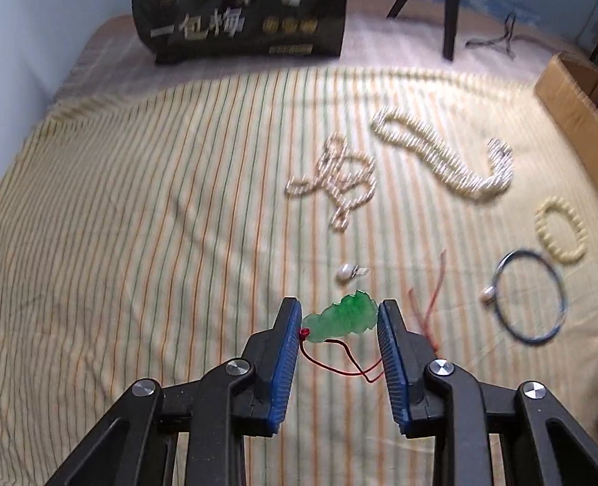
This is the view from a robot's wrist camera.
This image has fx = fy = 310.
[INFO] 3D dist point (252, 212) to point (457, 79): 259 millimetres
[INFO] depth separation point (440, 241) to point (239, 101): 65 millimetres
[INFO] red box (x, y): Not in the image
[INFO] point (199, 253)–the translucent green jade-like pendant at pixel (344, 322) distance: 119 millimetres
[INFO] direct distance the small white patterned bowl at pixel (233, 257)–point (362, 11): Small white patterned bowl not visible
